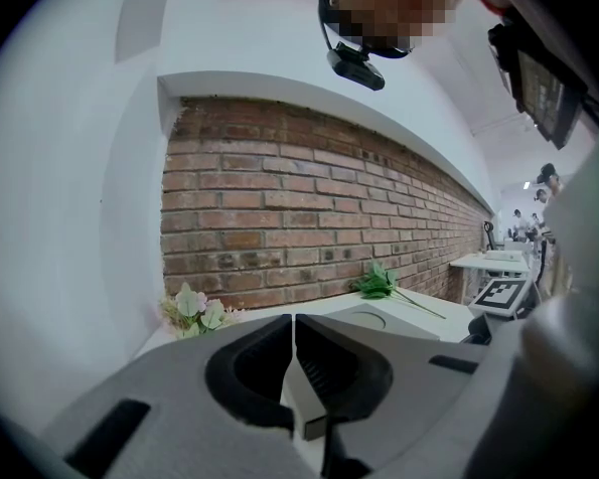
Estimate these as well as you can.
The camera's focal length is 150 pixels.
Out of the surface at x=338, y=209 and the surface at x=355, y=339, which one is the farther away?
The surface at x=338, y=209 is the farther one.
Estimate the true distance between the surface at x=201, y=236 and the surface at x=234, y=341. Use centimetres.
Roughly 38.9 centimetres.
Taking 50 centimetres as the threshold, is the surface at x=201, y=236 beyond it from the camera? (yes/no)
no
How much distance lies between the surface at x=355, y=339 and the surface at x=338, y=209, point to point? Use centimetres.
About 50.0 centimetres, straight-line.
